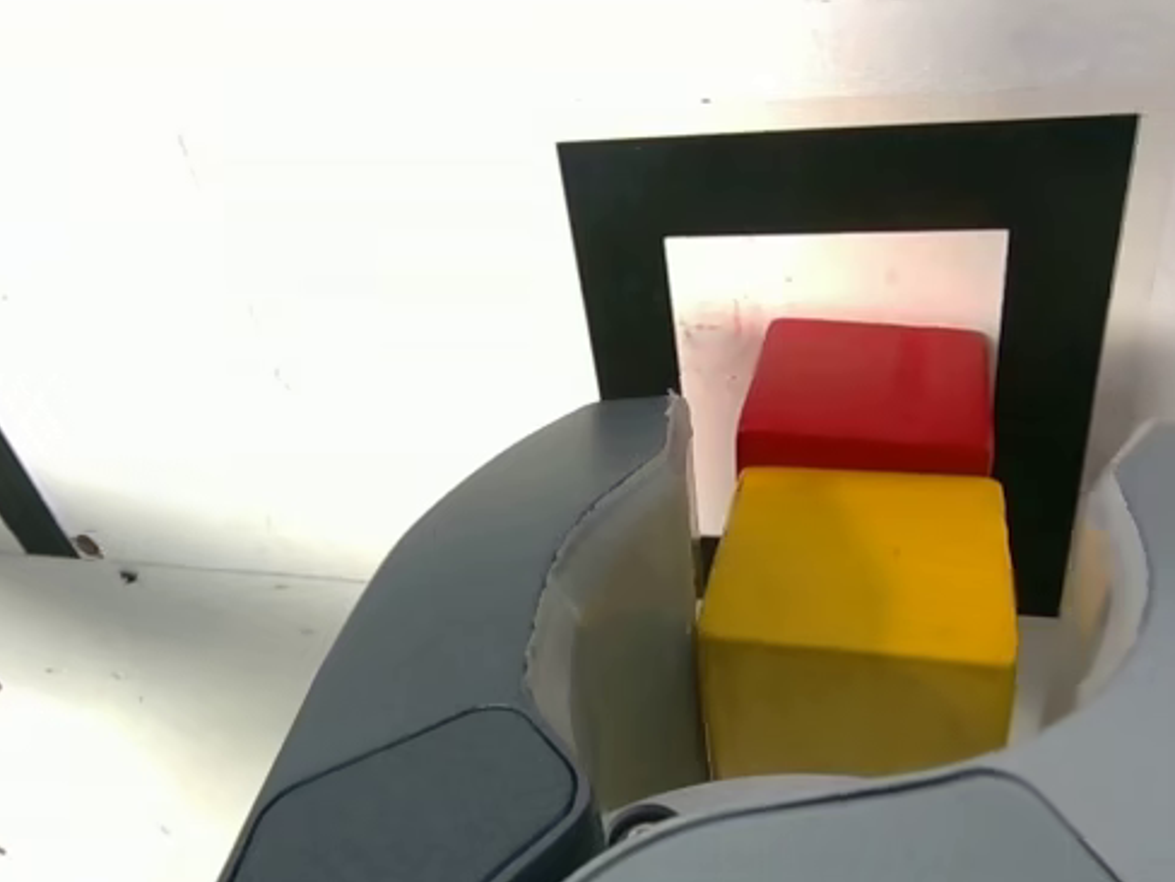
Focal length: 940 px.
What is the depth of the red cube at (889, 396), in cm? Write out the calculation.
Real span ≈ 4.0 cm
Endpoints: (748, 394), (991, 399)
Span in pixels = √((991 − 748)² + (399 − 394)²) = 243 px
Depth = focal length × real span / span in pixels = 940 × 4.0 / 243 = 15.5 cm
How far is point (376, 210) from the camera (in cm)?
18.6
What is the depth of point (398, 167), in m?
0.18
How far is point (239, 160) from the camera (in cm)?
18.6
